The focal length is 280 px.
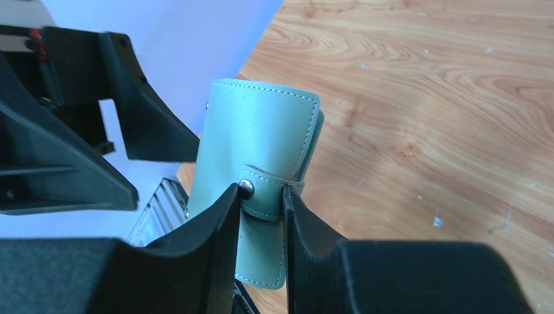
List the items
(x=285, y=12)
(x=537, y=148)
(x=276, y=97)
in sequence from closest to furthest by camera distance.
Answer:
1. (x=276, y=97)
2. (x=537, y=148)
3. (x=285, y=12)

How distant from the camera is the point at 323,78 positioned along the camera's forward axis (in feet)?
1.448

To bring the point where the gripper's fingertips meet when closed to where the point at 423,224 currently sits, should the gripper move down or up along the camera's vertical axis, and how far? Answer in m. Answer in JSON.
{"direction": "down", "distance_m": 0.050}

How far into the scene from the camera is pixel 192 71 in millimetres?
588

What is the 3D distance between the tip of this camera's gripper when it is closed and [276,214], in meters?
0.016

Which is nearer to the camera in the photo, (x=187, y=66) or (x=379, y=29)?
(x=379, y=29)

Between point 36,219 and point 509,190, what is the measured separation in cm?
74.6

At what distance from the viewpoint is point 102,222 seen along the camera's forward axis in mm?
621

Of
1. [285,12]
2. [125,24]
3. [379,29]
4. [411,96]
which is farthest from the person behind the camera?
[285,12]

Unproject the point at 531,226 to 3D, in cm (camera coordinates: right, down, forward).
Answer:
(21.2, 5.9, 22.9)

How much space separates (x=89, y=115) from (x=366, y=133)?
0.973 ft

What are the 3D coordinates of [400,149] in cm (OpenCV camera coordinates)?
(14.5, -0.7, 32.2)

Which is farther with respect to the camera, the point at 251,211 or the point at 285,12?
the point at 285,12

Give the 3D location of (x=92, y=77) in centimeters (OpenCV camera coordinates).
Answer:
(-13.3, -5.7, 20.4)

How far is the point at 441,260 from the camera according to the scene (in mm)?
32

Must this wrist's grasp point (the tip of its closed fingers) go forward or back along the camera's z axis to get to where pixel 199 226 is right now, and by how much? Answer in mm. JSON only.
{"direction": "back", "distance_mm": 60}

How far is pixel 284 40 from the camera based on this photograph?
0.542 meters

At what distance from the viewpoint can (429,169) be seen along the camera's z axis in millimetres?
295

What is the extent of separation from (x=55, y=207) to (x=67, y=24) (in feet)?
1.446

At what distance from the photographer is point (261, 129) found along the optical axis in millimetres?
139

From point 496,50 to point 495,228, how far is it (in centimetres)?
18.6

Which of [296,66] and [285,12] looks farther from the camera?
[285,12]

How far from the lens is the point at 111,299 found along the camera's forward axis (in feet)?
0.114

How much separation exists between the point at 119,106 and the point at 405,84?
31.5cm

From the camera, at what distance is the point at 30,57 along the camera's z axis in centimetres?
17.3

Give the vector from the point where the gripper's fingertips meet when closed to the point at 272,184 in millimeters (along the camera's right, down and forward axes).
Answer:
(5, -5, -12)

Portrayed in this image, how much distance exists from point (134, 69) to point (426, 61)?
0.321m
